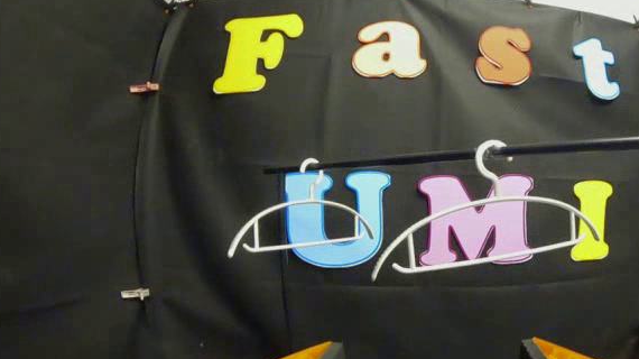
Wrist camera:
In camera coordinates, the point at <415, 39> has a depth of 42 inches.
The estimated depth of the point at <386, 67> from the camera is 43 inches.
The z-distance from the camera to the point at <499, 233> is 35 inches.
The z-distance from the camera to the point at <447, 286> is 36 inches.
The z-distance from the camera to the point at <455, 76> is 41 inches.
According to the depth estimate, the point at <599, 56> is 38 inches from the camera.
